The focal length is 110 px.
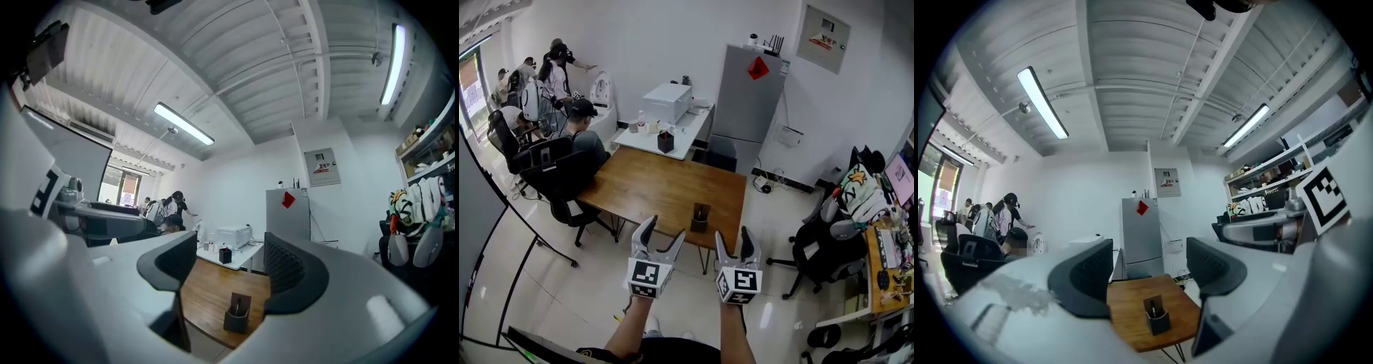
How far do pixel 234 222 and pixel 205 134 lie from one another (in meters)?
1.685

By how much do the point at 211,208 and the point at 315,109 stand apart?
111.71 inches

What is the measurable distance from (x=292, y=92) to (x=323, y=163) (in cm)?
113.9

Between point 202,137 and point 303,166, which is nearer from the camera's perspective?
point 303,166

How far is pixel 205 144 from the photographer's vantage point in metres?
2.613

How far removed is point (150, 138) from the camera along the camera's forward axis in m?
2.294

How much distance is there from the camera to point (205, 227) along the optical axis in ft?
7.797

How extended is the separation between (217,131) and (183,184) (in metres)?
2.056

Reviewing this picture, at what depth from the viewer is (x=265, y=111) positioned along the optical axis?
1.605 meters

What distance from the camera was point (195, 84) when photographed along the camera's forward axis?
45.80 inches

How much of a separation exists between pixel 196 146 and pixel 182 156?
2.837 ft

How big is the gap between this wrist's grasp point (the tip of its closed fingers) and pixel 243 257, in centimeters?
108.3

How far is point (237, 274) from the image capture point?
2.173 feet

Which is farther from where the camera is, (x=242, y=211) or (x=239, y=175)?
(x=239, y=175)

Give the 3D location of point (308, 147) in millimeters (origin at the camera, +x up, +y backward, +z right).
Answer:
(539, -1432, 1230)

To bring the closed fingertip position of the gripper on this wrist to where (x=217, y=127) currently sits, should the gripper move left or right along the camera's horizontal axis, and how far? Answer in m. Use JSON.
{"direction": "left", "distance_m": 0.233}

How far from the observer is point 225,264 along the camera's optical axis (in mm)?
775

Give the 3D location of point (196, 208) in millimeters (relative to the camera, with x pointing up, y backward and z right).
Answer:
(-702, -2694, -864)

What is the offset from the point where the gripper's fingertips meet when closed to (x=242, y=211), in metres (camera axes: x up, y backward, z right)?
(-0.507, -1.871, 0.239)

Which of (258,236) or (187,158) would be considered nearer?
(258,236)

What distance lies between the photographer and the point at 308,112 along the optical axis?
1436 mm

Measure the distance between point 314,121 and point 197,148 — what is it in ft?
8.860

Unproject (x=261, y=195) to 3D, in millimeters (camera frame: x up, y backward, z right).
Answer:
(-237, -1857, 558)

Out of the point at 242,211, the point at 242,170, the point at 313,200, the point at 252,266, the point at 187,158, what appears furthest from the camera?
the point at 187,158

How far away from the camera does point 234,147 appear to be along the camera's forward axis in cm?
252.2

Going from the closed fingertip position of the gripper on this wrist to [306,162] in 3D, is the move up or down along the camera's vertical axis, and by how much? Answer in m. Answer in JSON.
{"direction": "up", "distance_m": 0.343}

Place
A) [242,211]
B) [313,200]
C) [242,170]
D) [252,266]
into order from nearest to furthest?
[313,200]
[252,266]
[242,211]
[242,170]
